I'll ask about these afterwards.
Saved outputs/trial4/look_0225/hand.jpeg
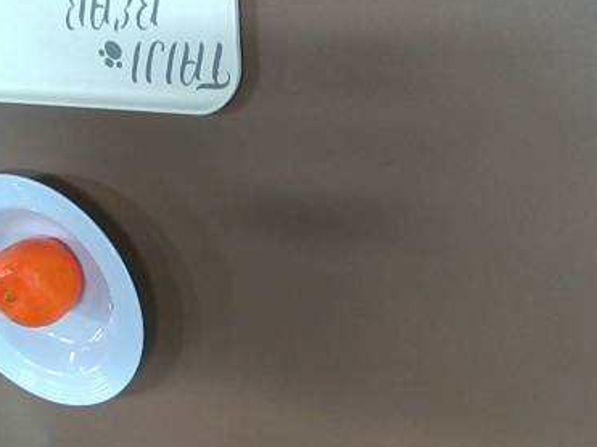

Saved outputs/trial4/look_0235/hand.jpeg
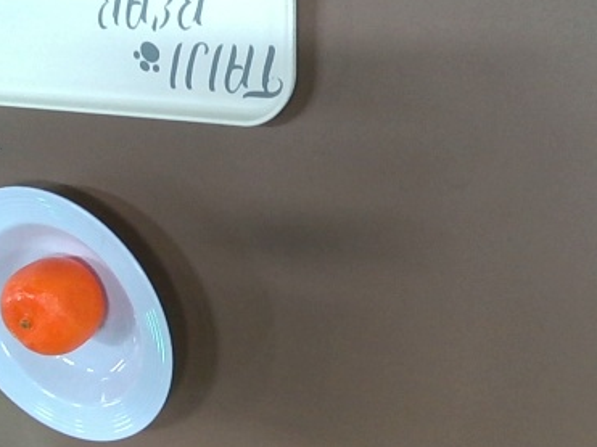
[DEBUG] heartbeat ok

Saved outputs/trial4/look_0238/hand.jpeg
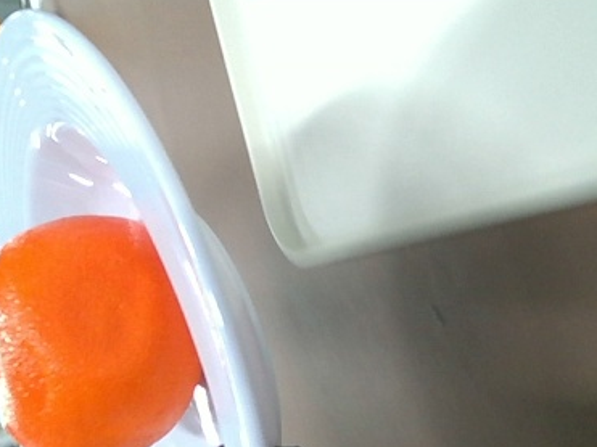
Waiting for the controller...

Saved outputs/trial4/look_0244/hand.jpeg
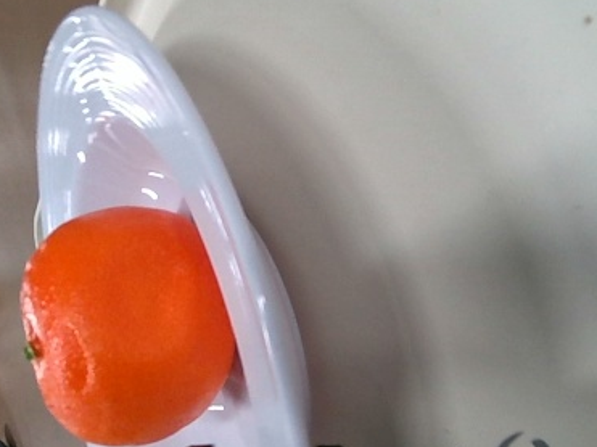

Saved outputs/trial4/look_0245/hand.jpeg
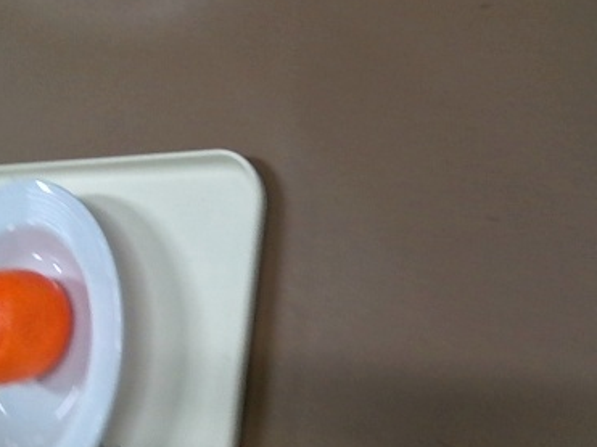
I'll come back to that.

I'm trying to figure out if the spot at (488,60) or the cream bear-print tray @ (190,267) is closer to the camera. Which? spot at (488,60)
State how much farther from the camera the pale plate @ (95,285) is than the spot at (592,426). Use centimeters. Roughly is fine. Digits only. 14
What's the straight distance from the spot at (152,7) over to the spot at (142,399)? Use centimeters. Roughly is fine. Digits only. 27
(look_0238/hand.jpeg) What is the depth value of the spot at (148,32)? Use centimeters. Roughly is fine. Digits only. 56
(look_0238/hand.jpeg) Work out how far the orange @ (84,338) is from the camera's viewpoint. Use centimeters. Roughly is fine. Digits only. 16
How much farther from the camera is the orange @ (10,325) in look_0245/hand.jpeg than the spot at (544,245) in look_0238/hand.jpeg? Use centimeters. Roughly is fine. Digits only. 15
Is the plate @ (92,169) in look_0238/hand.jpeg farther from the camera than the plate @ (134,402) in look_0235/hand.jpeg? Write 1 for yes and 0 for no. 0
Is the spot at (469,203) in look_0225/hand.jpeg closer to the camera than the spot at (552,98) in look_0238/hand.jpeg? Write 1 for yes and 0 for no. 0
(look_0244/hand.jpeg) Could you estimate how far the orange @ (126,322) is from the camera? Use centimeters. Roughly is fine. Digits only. 16
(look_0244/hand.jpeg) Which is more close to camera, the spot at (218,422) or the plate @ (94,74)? plate @ (94,74)
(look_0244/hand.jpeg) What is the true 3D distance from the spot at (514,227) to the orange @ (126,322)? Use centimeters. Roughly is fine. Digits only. 10
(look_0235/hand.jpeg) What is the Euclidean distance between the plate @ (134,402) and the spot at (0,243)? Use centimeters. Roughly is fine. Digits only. 16
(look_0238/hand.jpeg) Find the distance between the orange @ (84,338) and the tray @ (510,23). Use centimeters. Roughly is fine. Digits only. 16
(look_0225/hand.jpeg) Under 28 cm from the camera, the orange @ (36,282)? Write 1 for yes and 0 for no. 0
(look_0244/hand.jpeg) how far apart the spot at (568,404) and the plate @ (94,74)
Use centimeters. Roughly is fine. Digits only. 16
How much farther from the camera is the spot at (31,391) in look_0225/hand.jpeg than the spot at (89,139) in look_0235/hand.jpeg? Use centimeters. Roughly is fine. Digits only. 12
